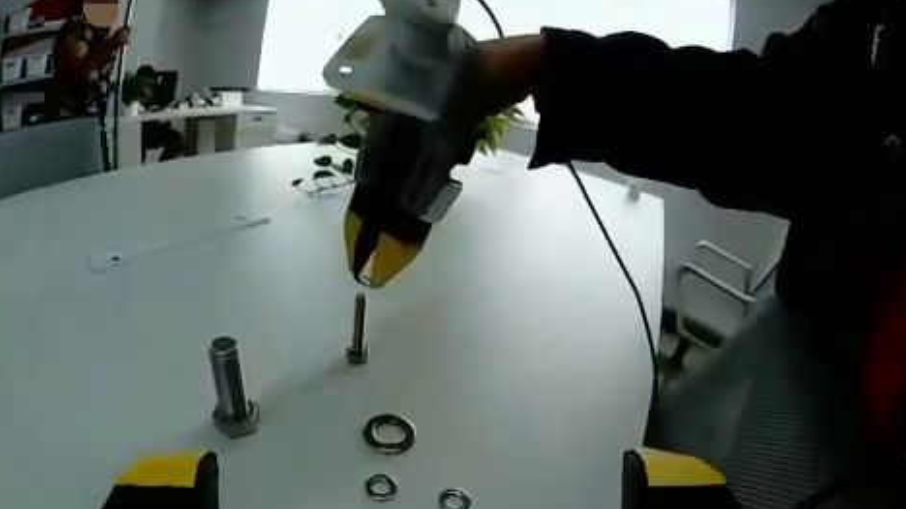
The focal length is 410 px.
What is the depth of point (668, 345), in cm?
127.5
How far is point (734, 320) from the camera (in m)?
1.071
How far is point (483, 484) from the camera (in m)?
0.235
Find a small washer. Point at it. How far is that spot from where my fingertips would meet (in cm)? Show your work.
Where the fingertips would meet: at (420, 471), depth ≈ 11.6 cm
Small washer: at (378, 420), depth ≈ 27.5 cm
Forward = object depth - fingertip depth = 27.5 - 11.6 = 15.9 cm
Right of the fingertips ≈ -2.5 cm
Down from the fingertips ≈ 4.0 cm
Total distance = √(forward² + right² + down²) = √(15.9² + (-2.5)² + 4.0²) = 16.6 cm
